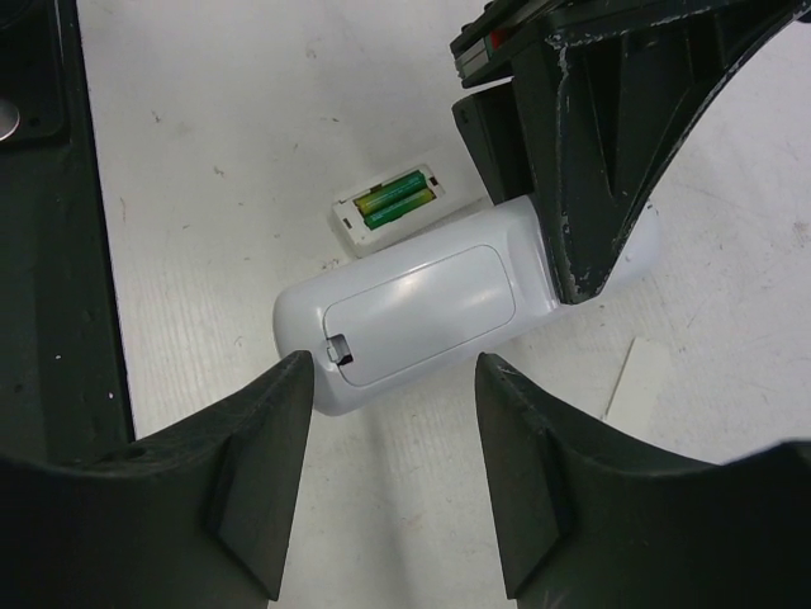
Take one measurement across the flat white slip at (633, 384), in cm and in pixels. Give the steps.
True size ≈ 2.6 cm
Edge pixels: (618, 379), (658, 394)
Size in pixels = √((658 − 618)² + (394 − 379)²) = 43 px
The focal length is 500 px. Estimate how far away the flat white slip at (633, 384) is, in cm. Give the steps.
Distance = focal length × true size ÷ size in pixels = 500 × 2.6 ÷ 43 = 30.2 cm
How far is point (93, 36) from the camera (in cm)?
31.2
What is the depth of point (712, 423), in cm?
29.5
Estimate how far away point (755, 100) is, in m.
0.372
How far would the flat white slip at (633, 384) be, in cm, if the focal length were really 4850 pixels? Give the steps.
Distance = focal length × true size ÷ size in pixels = 4850 × 2.6 ÷ 43 = 293.3 cm
